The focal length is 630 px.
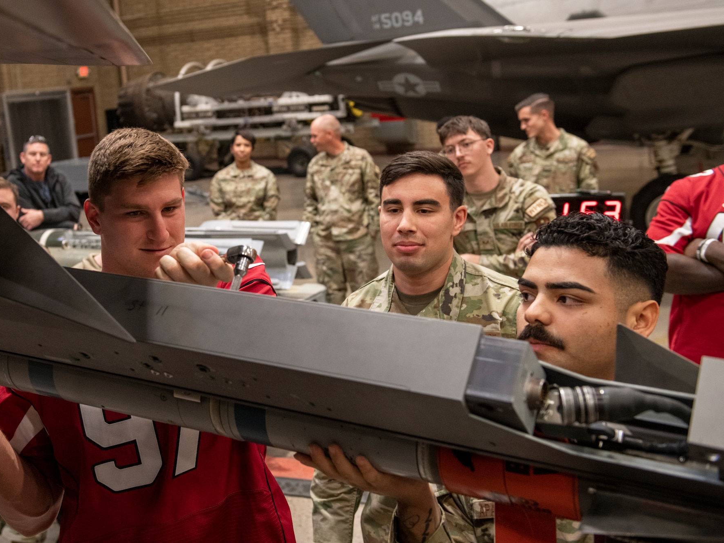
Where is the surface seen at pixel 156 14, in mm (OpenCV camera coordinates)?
(-6009, -7511, 18383)

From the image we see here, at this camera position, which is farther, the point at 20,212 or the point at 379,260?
the point at 379,260

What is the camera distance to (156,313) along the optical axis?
3.72ft

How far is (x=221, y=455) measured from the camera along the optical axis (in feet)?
5.33

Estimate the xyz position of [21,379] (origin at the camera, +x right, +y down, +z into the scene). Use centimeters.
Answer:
(-76, 24, 140)

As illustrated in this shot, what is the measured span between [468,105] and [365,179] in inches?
135

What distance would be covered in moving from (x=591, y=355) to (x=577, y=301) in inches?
5.0

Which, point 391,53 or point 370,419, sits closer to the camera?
point 370,419

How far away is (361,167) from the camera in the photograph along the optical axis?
21.8ft

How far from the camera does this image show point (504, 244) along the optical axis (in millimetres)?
4028

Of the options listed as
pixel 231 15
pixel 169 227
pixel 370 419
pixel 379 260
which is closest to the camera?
pixel 370 419

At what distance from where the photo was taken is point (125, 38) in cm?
113

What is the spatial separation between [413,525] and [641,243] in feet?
2.91

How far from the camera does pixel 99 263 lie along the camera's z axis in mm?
2654

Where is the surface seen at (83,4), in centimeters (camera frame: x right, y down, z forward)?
(-45, -43, 100)

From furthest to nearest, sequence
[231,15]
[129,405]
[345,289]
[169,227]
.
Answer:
[231,15] > [345,289] > [169,227] > [129,405]

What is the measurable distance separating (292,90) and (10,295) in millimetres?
9942

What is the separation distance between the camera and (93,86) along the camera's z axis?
60.5ft

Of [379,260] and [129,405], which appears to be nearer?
[129,405]

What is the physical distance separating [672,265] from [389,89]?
24.5 ft

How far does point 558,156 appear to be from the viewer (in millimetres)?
6345

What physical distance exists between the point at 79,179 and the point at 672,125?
11.3 m

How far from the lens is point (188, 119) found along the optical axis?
48.0 ft
